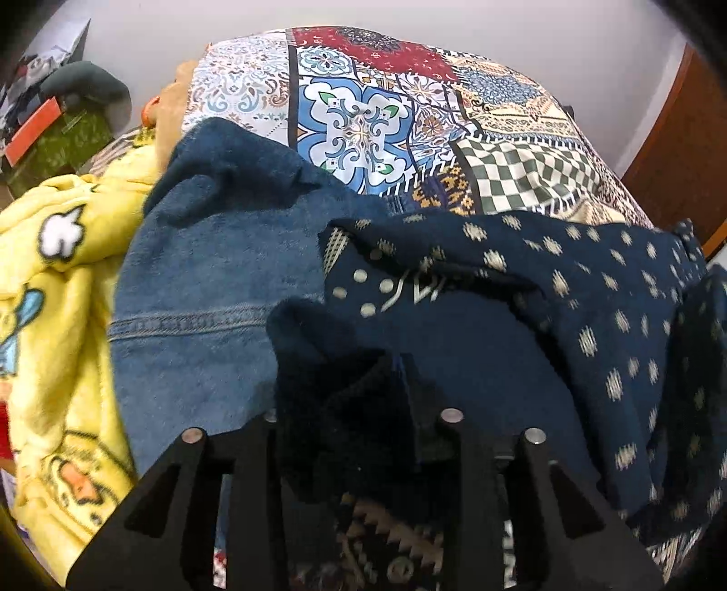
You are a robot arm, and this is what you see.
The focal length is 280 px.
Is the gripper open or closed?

The gripper is open, with a visible gap between its two jaws.

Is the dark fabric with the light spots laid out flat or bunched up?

The dark fabric with the light spots is bunched up in loose folds.

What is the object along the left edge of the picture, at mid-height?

It is a soft, fuzzy yellow cloth printed with cartoon-like designs.

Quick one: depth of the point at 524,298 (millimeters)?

119

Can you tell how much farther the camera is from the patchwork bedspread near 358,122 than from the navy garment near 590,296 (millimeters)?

131

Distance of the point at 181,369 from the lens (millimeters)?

123

